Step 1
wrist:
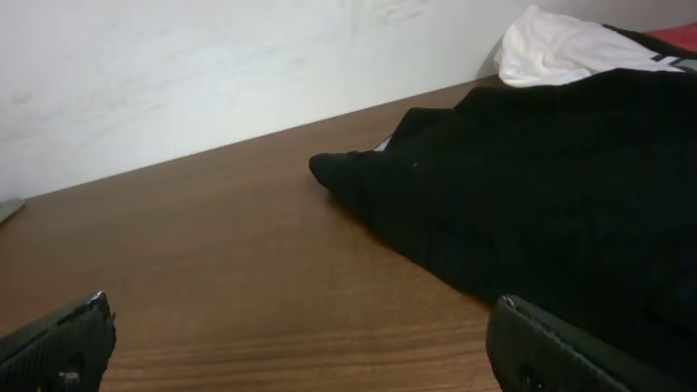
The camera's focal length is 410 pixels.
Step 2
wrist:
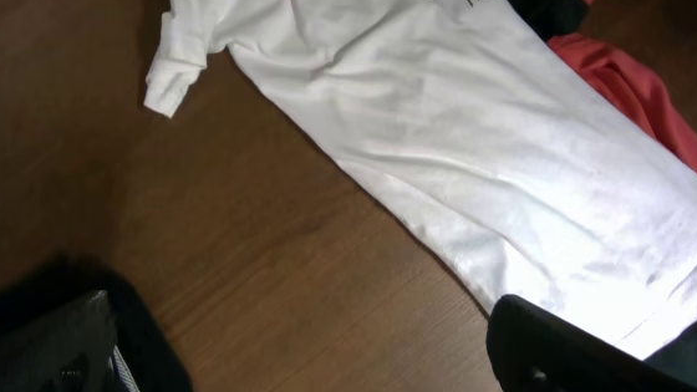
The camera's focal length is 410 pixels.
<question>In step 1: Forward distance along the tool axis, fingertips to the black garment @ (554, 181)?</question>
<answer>~0.235 meters</answer>
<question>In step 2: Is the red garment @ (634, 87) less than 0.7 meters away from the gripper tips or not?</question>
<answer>yes</answer>
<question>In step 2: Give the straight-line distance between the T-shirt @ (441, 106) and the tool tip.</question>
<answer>~0.245 meters</answer>
